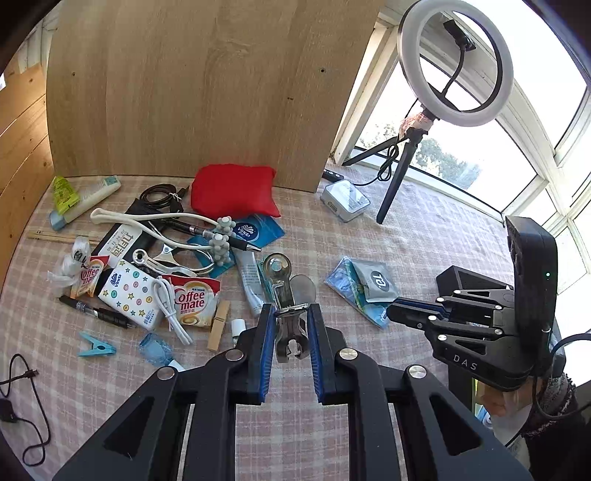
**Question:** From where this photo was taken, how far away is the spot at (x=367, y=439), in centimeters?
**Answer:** 4.0 cm from the camera.

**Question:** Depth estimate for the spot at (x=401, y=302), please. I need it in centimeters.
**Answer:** The camera is 19.5 cm from the spot at (x=401, y=302).

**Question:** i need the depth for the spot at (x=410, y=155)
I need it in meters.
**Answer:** Close to 0.337 m.

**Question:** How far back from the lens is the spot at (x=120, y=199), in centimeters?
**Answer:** It's about 27.9 cm away.

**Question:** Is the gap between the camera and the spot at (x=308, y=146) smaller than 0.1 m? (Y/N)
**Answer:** N

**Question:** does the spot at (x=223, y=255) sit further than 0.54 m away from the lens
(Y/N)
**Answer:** N

